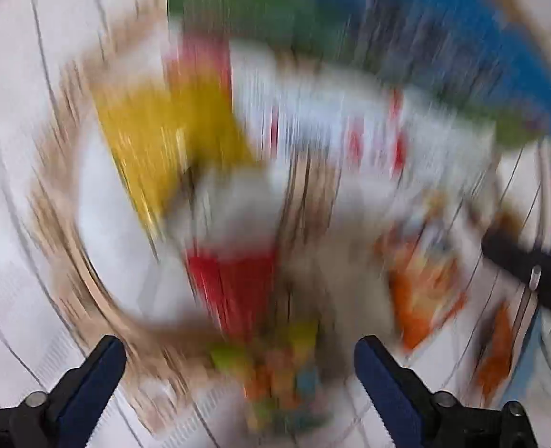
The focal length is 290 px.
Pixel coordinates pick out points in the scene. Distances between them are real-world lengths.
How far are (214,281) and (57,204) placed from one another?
0.104 metres

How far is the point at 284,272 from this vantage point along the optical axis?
0.168 meters

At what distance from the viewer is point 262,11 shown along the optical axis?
0.138 metres

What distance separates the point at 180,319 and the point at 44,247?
9.4 cm

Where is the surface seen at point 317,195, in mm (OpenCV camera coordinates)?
(25, -17, 176)

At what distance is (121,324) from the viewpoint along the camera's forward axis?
142 mm

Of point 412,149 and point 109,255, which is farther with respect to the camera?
point 412,149

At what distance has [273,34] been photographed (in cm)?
16.0

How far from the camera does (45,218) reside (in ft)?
0.435

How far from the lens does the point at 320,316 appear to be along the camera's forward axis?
6.75 inches

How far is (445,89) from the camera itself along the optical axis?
177 mm

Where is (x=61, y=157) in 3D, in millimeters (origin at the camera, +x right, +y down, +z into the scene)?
(-125, -43, 138)

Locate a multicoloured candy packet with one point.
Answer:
(280, 378)

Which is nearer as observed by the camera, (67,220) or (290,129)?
(67,220)

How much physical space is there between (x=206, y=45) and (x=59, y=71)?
0.103m

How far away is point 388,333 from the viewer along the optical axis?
0.597 ft

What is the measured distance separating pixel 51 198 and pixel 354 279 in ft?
0.630
